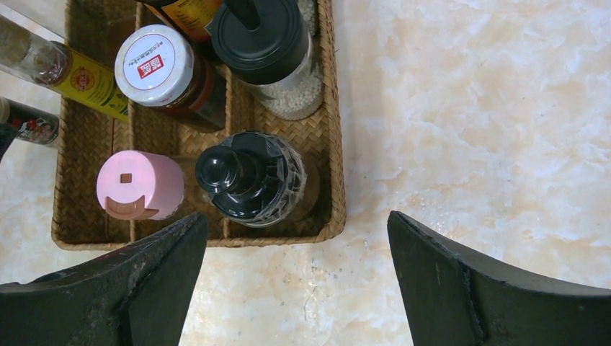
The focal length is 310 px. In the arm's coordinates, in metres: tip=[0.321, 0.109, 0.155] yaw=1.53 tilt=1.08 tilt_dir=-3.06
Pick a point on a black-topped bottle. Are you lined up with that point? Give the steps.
Black-topped bottle: at (259, 183)
Going straight down, the gripper lands at: (322, 224)
Offset right in the picture ≈ -0.028 m
Offset up in the picture ≈ 0.022 m
Picture right, in the arm's axes = (cos(yaw), sin(yaw)) = (cos(1.53), sin(1.53)) = (0.041, 0.999)
Picture up, in the arm's axes = (-sin(yaw), cos(yaw)) = (-0.999, 0.041)
Move = offset right · picture right + offset up · picture up = -0.028 · (0.041, 0.999) + 0.022 · (-0.999, 0.041) = (-0.023, -0.027) m
Target = tip + move = (0.321, 0.109) + (-0.023, -0.027) = (0.298, 0.082) m
Distance to move = √((-0.023)² + (-0.027)²) = 0.035 m
Lined up (within 0.02 m)? 0.035 ≥ 0.02, so no
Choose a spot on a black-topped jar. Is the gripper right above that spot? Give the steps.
Black-topped jar: at (261, 39)
Going straight down, the gripper lands at: (322, 224)
Offset right in the picture ≈ -0.030 m
Offset up in the picture ≈ 0.114 m
Picture right, in the arm's axes = (cos(yaw), sin(yaw)) = (cos(1.53), sin(1.53)) = (0.041, 0.999)
Picture up, in the arm's axes = (-sin(yaw), cos(yaw)) = (-0.999, 0.041)
Move = offset right · picture right + offset up · picture up = -0.030 · (0.041, 0.999) + 0.114 · (-0.999, 0.041) = (-0.115, -0.025) m
Target = tip + move = (0.321, 0.109) + (-0.115, -0.025) = (0.206, 0.084) m
Distance to move = √((-0.115)² + (-0.025)²) = 0.118 m
Lined up (within 0.02 m)? 0.118 ≥ 0.02, so no
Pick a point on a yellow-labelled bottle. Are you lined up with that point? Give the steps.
Yellow-labelled bottle: at (39, 60)
Going straight down, the gripper lands at: (322, 224)
Offset right in the picture ≈ -0.194 m
Offset up in the picture ≈ 0.113 m
Picture right, in the arm's axes = (cos(yaw), sin(yaw)) = (cos(1.53), sin(1.53)) = (0.041, 0.999)
Picture up, in the arm's axes = (-sin(yaw), cos(yaw)) = (-0.999, 0.041)
Move = offset right · picture right + offset up · picture up = -0.194 · (0.041, 0.999) + 0.113 · (-0.999, 0.041) = (-0.121, -0.189) m
Target = tip + move = (0.321, 0.109) + (-0.121, -0.189) = (0.200, -0.080) m
Distance to move = √((-0.121)² + (-0.189)²) = 0.224 m
Lined up (within 0.02 m)? 0.224 ≥ 0.02, so no
